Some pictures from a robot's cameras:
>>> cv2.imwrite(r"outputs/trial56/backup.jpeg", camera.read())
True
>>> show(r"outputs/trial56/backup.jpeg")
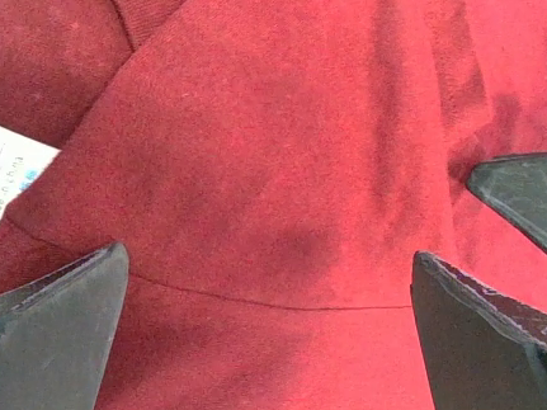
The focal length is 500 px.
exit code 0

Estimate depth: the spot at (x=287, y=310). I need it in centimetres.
20.8
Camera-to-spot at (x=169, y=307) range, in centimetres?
17.4
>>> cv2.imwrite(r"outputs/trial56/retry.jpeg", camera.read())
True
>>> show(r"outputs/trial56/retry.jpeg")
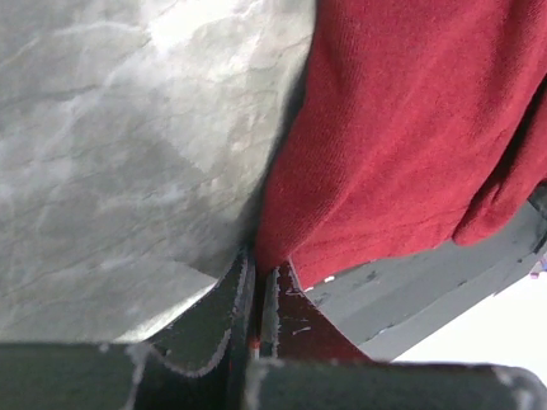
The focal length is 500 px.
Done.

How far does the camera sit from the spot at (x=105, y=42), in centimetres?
8.5
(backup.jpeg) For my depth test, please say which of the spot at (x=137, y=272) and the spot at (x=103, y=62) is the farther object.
spot at (x=137, y=272)
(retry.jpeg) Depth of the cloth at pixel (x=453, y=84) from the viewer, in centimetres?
15.0
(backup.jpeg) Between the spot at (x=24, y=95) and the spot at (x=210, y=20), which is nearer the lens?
spot at (x=24, y=95)
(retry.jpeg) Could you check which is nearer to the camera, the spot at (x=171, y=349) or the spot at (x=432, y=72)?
spot at (x=171, y=349)
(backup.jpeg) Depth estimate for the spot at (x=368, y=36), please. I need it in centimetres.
19.3
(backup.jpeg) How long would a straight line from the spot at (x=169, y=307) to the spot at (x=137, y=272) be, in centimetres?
1.9
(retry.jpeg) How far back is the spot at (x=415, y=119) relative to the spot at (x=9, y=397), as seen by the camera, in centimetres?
11.5
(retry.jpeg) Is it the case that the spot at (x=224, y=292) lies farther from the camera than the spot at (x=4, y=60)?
Yes.
